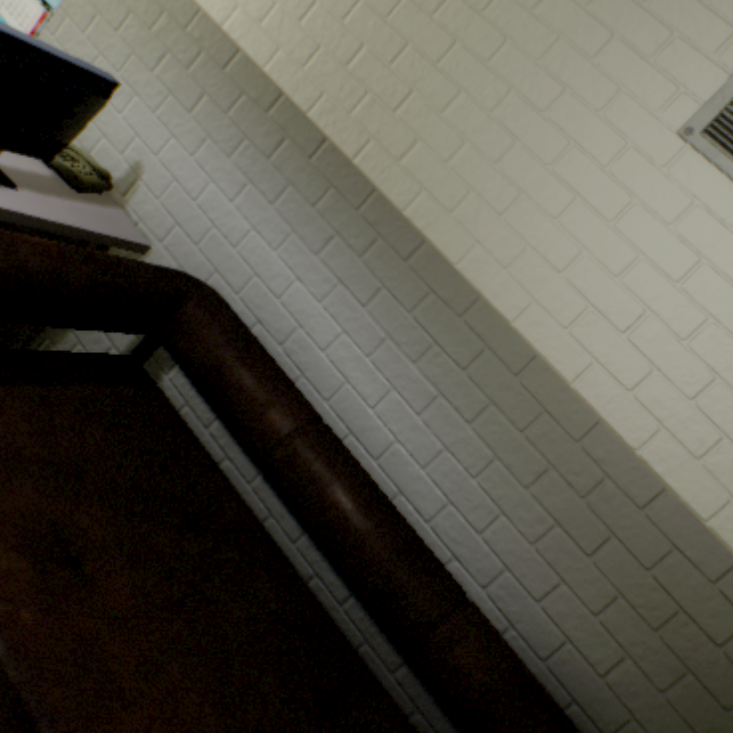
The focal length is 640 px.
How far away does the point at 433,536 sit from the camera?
193 centimetres

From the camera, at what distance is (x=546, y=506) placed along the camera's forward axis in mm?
1777

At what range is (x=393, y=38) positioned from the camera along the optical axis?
2.01 metres

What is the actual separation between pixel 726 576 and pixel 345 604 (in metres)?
1.12

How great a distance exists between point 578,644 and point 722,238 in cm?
118

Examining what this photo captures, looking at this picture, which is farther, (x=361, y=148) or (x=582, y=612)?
(x=361, y=148)

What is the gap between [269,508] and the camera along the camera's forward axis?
7.15 feet

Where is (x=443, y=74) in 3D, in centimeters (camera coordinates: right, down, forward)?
(25, -91, 194)

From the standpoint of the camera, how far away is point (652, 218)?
65.2 inches

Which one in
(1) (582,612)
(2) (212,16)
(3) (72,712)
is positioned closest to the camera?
(3) (72,712)

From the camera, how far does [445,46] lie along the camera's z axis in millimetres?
1934

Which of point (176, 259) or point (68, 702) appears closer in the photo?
point (68, 702)

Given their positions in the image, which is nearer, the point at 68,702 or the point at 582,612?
the point at 68,702

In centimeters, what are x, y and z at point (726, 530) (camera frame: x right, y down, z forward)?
(94, 43, 157)

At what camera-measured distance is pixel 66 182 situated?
7.60 ft

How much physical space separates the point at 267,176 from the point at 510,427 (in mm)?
1179

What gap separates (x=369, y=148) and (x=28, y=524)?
139 centimetres

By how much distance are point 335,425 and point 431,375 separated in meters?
0.36

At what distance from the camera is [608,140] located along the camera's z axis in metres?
1.71

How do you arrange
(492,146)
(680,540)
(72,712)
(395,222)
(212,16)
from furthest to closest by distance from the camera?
1. (212,16)
2. (395,222)
3. (492,146)
4. (680,540)
5. (72,712)

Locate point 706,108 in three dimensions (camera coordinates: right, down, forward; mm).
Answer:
(922, -699, 1587)

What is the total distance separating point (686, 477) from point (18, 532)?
163cm

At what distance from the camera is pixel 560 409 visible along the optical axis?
1.76 metres
